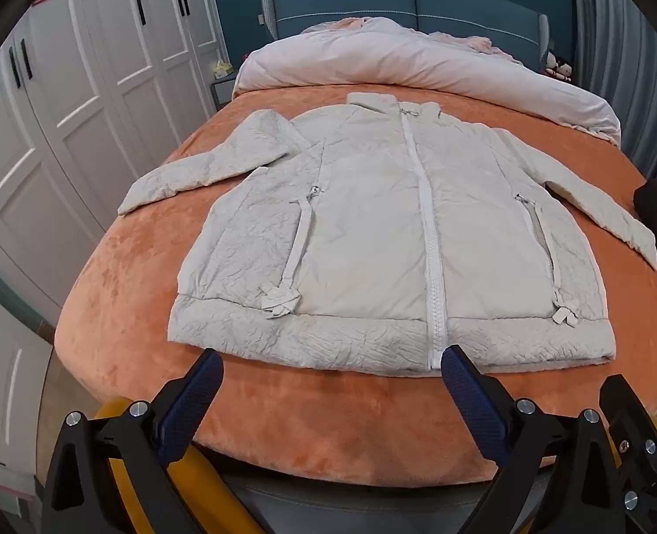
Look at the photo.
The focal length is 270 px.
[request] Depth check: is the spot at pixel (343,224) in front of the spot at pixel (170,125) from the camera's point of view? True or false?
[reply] true
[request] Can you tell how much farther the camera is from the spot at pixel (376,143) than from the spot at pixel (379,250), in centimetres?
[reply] approximately 18.5 centimeters
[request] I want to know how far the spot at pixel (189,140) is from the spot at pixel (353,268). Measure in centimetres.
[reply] approximately 70.8 centimeters
